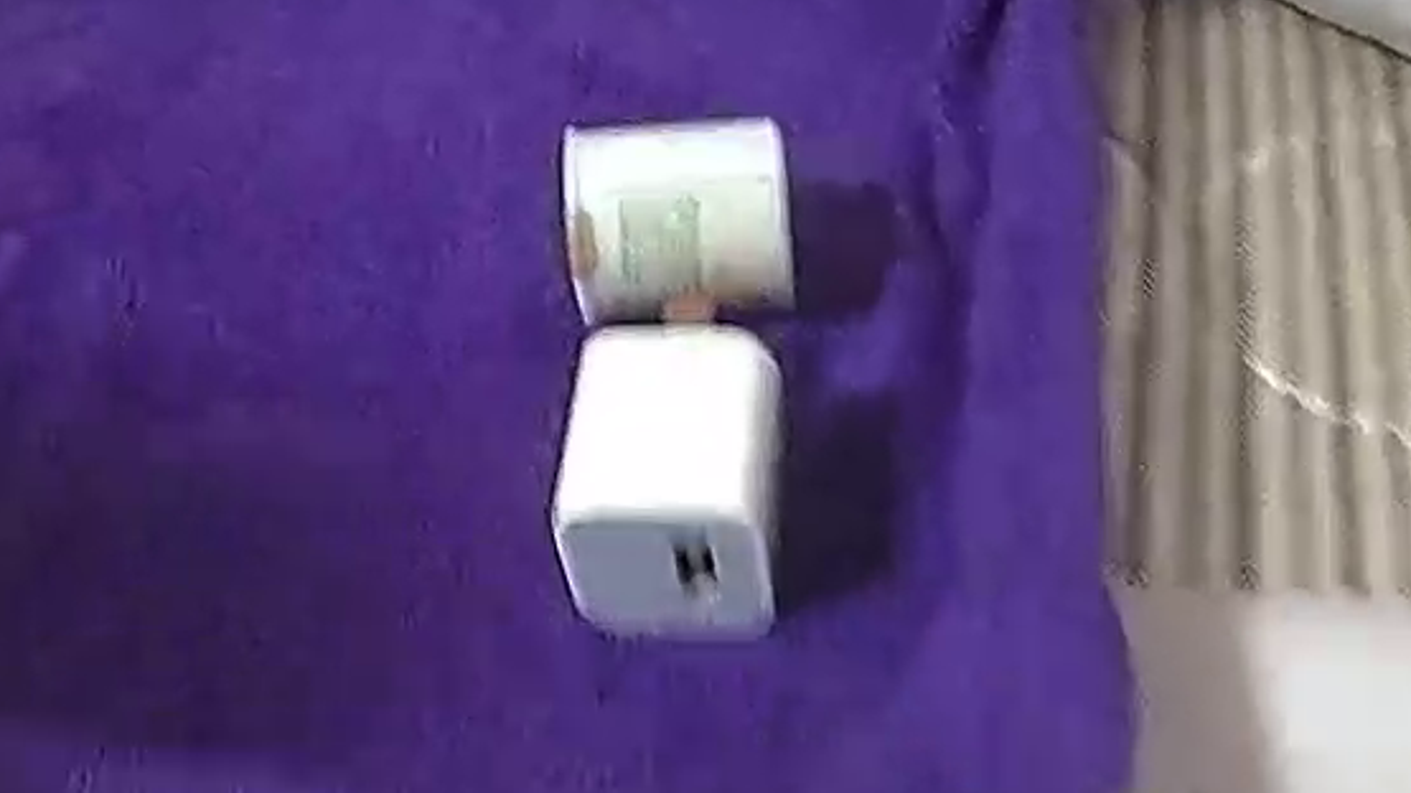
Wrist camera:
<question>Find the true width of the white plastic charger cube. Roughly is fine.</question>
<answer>About 0.03 m</answer>
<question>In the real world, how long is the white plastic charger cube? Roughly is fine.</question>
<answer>About 0.04 m</answer>
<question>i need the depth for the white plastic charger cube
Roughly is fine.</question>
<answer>About 0.19 m</answer>
